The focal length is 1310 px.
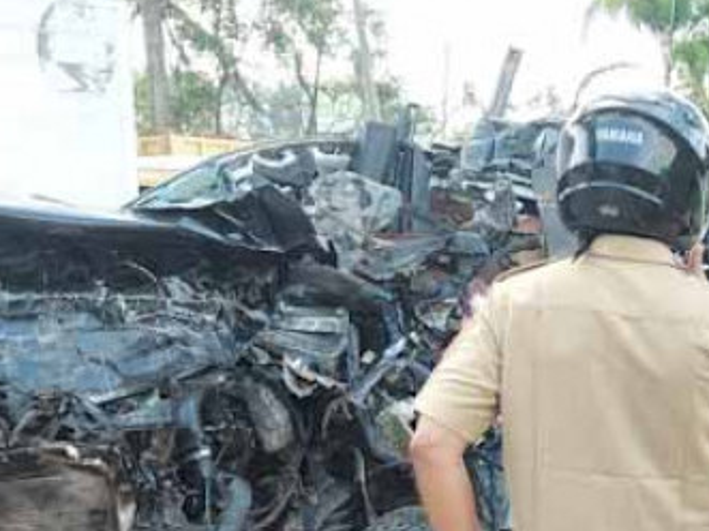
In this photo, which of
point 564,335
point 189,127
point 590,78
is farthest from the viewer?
point 189,127

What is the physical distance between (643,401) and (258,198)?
6.86 ft

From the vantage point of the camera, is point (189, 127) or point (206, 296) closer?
point (206, 296)

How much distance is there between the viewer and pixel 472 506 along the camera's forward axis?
6.84ft

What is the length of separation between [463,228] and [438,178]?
31 cm

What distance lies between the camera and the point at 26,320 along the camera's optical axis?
12.0 feet

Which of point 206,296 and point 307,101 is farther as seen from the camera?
point 307,101

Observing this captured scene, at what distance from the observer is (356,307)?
3.99 m

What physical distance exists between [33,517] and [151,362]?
590mm

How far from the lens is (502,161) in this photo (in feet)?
16.2

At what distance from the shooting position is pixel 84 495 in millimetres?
3521

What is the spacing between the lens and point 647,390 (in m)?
1.99

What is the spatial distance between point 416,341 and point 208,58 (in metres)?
23.4

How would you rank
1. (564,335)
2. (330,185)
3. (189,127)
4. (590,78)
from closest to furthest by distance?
(564,335) → (590,78) → (330,185) → (189,127)

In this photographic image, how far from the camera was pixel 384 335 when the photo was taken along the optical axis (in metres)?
4.11

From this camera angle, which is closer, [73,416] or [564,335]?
[564,335]

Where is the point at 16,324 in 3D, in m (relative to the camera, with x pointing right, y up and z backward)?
(-0.93, -0.16, -3.65)

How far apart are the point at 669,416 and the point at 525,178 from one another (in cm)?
289

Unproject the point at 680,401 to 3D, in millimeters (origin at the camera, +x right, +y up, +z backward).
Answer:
(502, -209, -1997)

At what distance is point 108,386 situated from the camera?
3.38 m

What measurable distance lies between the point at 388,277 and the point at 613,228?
2.03 metres

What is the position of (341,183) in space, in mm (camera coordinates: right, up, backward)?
(-40, 265, -4262)

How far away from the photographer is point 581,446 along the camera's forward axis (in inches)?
78.9
